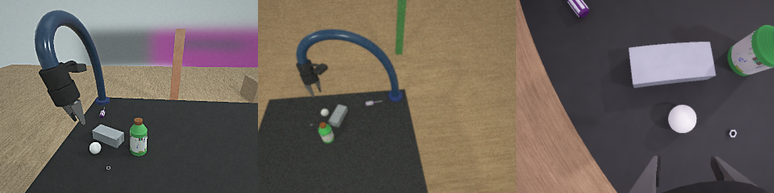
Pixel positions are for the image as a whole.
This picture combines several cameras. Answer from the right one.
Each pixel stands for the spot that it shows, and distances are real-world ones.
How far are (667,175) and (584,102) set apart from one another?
0.183 metres

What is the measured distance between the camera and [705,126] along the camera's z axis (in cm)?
29.8

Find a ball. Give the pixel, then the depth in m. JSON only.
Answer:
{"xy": [682, 119], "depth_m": 0.256}

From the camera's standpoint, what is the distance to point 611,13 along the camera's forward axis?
30.9 cm

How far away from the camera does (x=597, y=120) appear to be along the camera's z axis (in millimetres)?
295

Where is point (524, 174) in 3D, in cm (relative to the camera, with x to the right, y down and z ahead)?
(-82.8, 49.1, 100.1)

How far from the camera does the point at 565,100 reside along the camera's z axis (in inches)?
11.65

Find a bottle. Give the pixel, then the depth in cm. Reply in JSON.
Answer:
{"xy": [762, 49], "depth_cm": 21.0}

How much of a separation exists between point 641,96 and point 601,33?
0.431 feet

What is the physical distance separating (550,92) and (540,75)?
0.138 meters

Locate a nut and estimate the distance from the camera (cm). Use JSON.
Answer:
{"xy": [730, 133], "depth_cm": 29.1}

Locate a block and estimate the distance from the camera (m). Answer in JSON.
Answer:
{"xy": [671, 63], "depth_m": 0.264}

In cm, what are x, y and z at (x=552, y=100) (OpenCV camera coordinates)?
(-56.3, 1.5, 104.4)

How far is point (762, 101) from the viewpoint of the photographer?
0.304 m

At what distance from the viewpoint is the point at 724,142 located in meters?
0.297

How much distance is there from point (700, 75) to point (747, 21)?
0.592 feet

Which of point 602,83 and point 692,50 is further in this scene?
point 602,83

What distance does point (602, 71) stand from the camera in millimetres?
301

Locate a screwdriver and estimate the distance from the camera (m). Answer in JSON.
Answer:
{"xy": [576, 3], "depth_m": 0.288}

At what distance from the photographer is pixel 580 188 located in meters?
1.006
